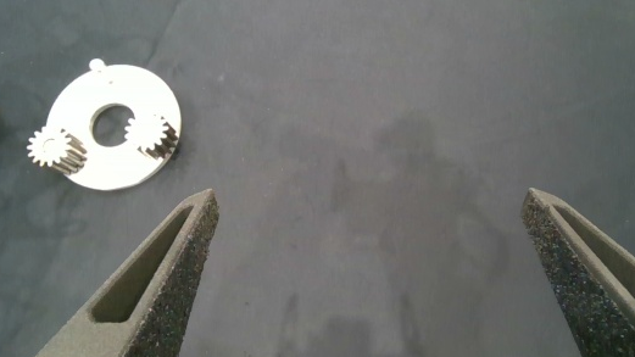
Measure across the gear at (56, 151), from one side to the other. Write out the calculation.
Physical span ≈ 3.7 cm
Opposite edges: (51, 167), (64, 131)
Span in the image = √((64 − 51)² + (167 − 131)²) = 38 px
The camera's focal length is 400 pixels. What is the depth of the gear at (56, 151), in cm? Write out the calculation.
Distance from the camera = focal length × physical span ÷ span in the image = 400 × 3.7 ÷ 38 = 38.9 cm
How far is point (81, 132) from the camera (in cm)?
41.2
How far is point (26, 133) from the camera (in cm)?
42.1
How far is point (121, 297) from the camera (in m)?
0.084
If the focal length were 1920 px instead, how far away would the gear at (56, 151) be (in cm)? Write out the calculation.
Distance from the camera = focal length × physical span ÷ span in the image = 1920 × 3.7 ÷ 38 = 186.9 cm
